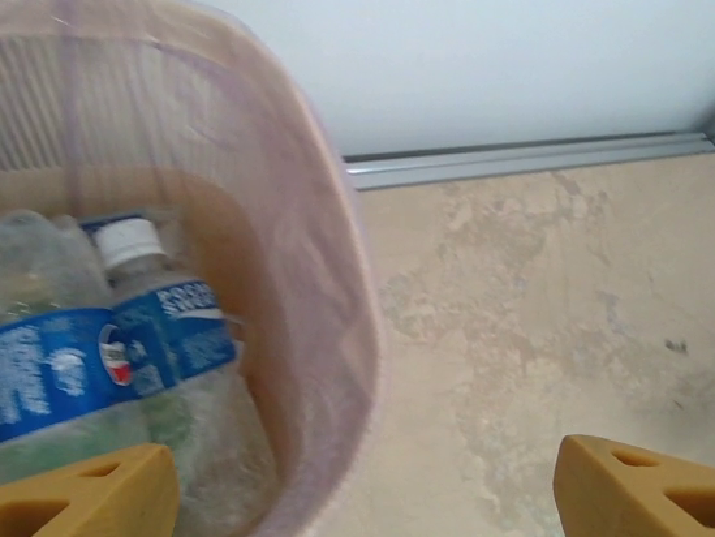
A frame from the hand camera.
What depth would a depth sensor at the camera report for point column 266, row 235? Tell me briefly. Answer: Looks like 27.3 cm.
How far are point column 707, row 322 and point column 113, row 514 from each other? Tell me briefly. Answer: 71.1 cm
I'd like to know the distance between point column 423, row 94 and point column 431, row 512. Answer in a sentence. Answer: It comes to 47.1 cm.
Is point column 113, row 514 less than 3 cm from the camera? Yes or no? Answer: No.
How much distance separates the camera from point column 431, row 512? Answer in a sentence. Answer: It's about 42.7 cm away.
What's the z-distance of point column 591, row 317 from the camera? Tell me briefly. Answer: Approximately 57.6 cm.
